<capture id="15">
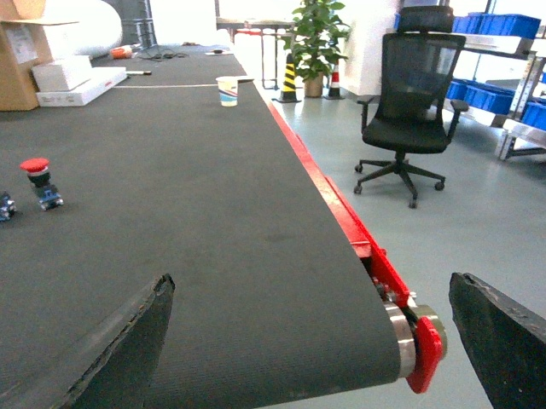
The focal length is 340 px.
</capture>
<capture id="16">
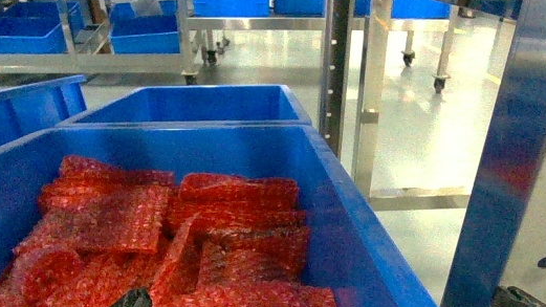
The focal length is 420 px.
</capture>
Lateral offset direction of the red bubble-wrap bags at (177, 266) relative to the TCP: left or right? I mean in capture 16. Left.
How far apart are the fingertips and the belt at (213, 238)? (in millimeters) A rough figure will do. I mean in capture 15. 413mm.
